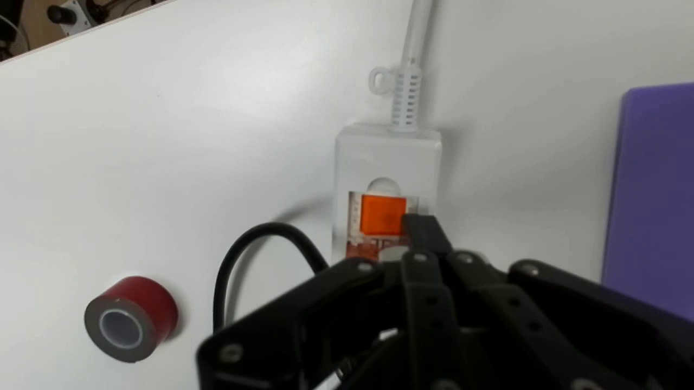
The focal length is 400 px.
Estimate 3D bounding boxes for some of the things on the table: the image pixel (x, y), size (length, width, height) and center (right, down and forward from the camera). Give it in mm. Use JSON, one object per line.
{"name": "red tape roll", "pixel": [131, 318], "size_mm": [50, 48, 25], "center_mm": [-139, 79, 263]}

